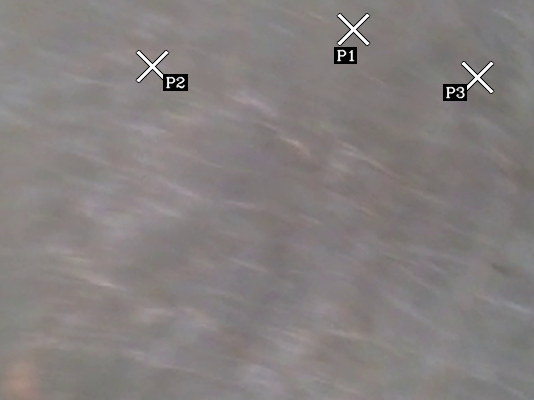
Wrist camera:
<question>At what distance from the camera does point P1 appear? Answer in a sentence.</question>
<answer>In camera coordinates, point P1 has a depth of 46.6 cm.</answer>
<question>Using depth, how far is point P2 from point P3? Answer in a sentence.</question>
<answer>The distance from point P2 to point P3 is 19.9 cm.</answer>
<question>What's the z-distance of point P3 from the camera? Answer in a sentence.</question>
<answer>From the lens, point P3 is about 44.6 cm away.</answer>
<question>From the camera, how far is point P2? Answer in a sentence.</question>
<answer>The distance between the lens and point P2 is 43.0 cm.</answer>
